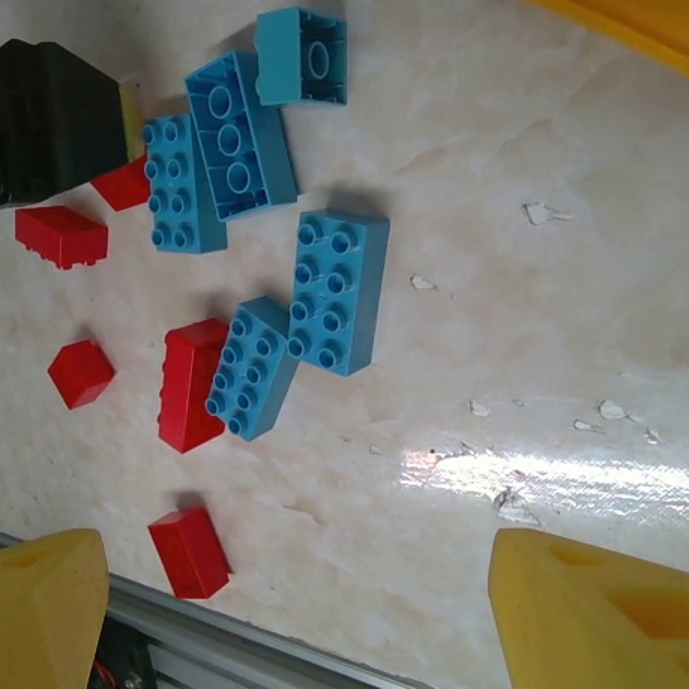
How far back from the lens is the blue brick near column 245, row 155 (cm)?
25.2 centimetres.
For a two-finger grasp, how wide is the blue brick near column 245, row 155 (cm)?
3.7 centimetres.
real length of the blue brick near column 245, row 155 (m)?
0.063 metres.
